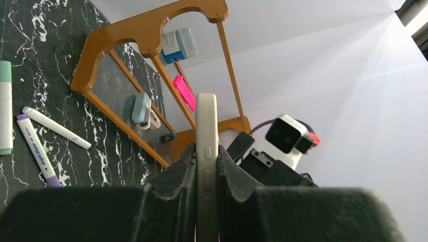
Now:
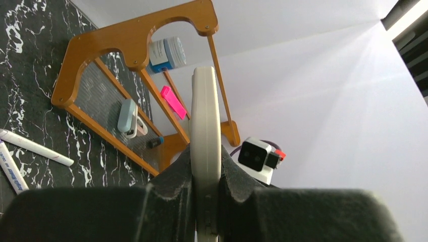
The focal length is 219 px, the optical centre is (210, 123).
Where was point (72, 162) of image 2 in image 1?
[89, 145]
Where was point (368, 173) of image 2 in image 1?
[387, 167]
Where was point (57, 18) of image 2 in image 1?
[77, 14]
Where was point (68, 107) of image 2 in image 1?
[86, 93]
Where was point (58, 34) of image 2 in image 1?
[77, 28]
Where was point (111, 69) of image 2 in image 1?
[126, 65]
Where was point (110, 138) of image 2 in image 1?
[125, 127]
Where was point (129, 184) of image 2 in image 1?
[143, 175]
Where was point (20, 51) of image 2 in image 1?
[44, 39]
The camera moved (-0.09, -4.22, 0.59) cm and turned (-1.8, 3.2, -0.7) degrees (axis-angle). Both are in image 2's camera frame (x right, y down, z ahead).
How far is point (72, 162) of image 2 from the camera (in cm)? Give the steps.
In image 1: (89, 145)
Lens distortion: small
Corrected for the turn = (89, 145) rotated by (1.8, -3.2, 0.7) degrees = (73, 137)
Disparity in y = 137 − 162 = -25 px
Pixels from centre = 137 − 123 = 14 px
Depth = (focal length × move down − pixels from centre × move ahead) ÷ disparity = (219 × (-4.22) − 14 × 0.59) ÷ (-25) = (-924.18 − 8.26) ÷ (-25) = -932.44 ÷ (-25) = 37.3 cm
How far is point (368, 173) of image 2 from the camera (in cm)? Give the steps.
In image 1: (387, 167)
Lens distortion: small
Corrected for the turn = (387, 167) rotated by (1.8, -3.2, 0.7) degrees = (366, 160)
Disparity in y = 160 − 173 = -13 px
Pixels from centre = 160 − 123 = 37 px
Depth = (focal length × move down − pixels from centre × move ahead) ÷ disparity = (219 × (-4.22) − 37 × 0.59) ÷ (-13) = (-924.18 − 21.83) ÷ (-13) = -946.01 ÷ (-13) = 72.8 cm
